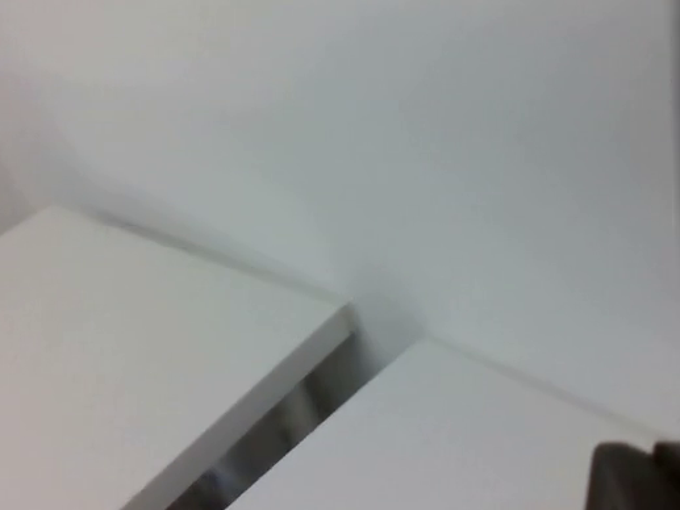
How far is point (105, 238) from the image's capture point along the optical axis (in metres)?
1.006

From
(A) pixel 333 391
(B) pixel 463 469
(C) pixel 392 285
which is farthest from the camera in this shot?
(A) pixel 333 391

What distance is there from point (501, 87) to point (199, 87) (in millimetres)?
318

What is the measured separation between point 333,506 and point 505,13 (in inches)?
13.17

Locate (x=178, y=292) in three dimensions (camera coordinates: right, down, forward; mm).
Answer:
(-171, 40, 842)

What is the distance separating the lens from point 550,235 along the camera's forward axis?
50.8 centimetres

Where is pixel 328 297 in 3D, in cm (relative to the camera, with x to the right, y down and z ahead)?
(-1.1, 4.1, 75.2)

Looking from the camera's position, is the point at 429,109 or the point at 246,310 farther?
the point at 246,310

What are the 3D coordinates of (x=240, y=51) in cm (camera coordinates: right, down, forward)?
(-7.6, -15.5, 61.6)

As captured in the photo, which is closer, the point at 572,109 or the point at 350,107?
the point at 572,109

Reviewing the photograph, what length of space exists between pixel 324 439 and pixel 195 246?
38.8cm

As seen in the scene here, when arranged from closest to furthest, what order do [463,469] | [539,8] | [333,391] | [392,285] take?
[539,8] → [463,469] → [392,285] → [333,391]

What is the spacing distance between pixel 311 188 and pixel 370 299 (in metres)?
0.115

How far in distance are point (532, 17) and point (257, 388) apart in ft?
1.297

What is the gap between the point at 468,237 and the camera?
1.846 ft

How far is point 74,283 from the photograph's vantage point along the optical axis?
938 mm

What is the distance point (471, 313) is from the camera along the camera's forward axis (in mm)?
614

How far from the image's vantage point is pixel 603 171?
17.75 inches

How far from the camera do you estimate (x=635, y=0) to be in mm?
378

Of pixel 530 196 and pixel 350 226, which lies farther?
pixel 350 226

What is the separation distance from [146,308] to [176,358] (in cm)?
11.0

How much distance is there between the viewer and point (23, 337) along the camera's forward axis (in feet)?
2.867

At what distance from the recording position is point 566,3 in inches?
15.90
